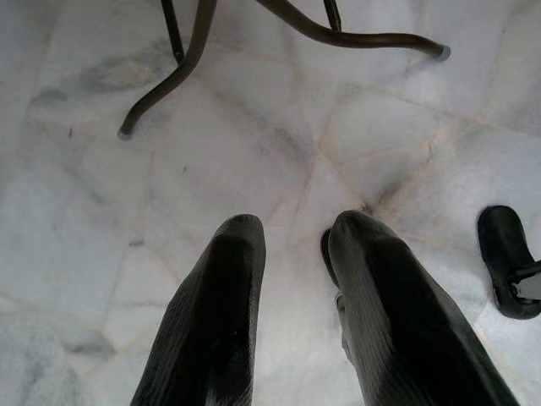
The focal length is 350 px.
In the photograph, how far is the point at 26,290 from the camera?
0.743 meters

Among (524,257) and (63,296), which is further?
(63,296)

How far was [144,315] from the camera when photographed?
69.9cm

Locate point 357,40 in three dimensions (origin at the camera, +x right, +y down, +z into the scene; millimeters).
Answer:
(123, -239, 504)

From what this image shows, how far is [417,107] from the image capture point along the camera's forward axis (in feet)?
2.075

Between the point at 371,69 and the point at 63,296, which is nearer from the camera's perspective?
the point at 371,69

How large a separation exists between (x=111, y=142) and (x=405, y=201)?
59.7 cm

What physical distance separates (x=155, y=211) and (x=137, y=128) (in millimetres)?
174

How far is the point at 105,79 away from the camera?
29.90 inches

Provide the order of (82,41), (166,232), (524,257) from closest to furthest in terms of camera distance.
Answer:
(524,257), (166,232), (82,41)

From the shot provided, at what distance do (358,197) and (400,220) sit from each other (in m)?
0.084

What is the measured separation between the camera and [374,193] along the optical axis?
0.638 metres

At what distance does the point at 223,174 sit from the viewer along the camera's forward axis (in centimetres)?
67.9

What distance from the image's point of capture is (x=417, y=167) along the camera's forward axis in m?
0.629

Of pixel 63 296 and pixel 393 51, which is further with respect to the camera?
pixel 63 296

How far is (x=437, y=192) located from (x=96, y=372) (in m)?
0.762

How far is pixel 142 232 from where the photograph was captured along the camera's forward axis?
0.702 m

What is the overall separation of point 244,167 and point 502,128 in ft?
1.541

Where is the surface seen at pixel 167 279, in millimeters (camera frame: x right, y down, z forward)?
(-211, 151, 693)

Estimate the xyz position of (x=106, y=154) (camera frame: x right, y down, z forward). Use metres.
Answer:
(-0.347, -0.103, 0.721)

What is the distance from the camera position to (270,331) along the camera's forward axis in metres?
0.655

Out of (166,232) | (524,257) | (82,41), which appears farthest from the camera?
(82,41)

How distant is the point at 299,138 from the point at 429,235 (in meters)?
0.296
